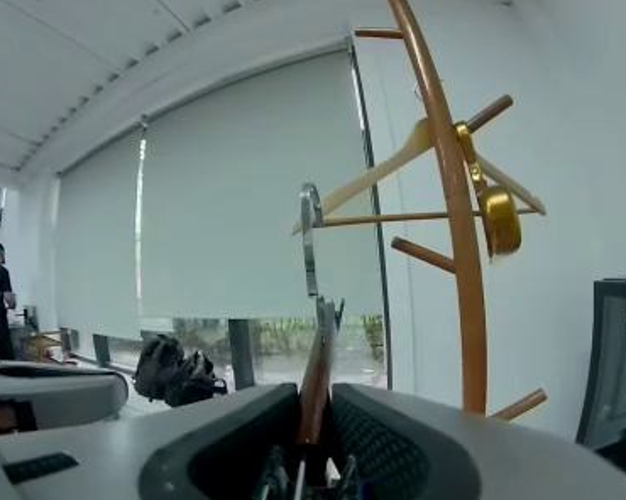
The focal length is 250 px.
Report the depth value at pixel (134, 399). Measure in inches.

54.7 in

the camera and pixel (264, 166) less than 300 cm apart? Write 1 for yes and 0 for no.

1

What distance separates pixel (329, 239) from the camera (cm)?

135.8 cm

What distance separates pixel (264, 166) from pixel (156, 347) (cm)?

147.5 cm

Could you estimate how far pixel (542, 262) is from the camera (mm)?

857 mm

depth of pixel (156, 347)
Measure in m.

1.599 m

